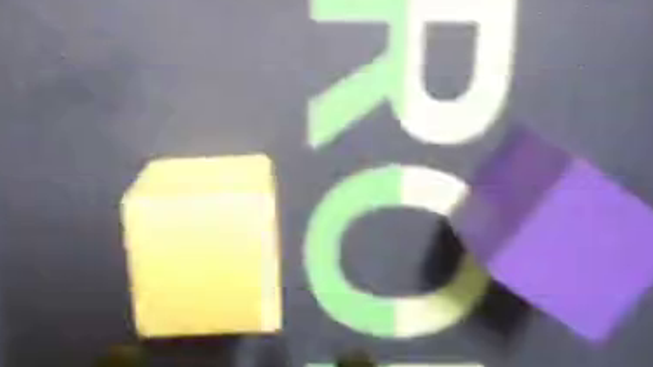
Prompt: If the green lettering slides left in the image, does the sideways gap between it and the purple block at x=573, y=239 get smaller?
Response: No.

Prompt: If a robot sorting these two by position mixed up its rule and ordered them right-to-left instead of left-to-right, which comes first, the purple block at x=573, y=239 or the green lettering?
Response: The purple block.

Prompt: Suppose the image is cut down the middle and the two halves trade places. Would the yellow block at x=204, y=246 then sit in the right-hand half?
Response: Yes.

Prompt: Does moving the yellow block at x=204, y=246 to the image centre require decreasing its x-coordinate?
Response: No.

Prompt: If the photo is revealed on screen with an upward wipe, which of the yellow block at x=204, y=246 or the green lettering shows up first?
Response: The yellow block.

